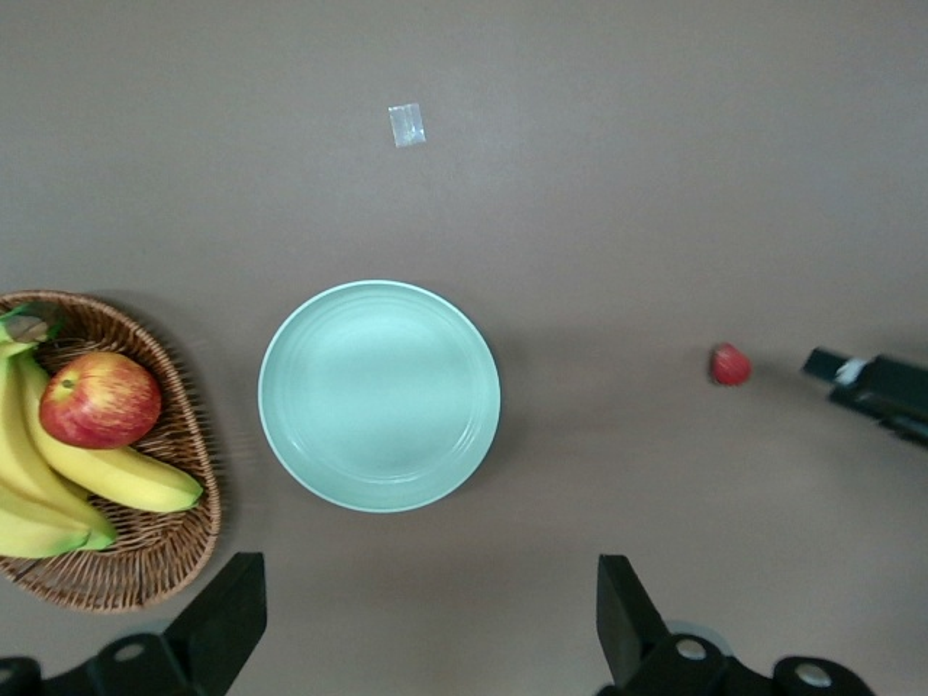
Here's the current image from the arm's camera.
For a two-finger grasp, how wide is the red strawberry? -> 1.2 in
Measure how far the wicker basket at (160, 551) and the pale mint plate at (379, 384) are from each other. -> 9.7 in
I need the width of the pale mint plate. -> 7.7 in
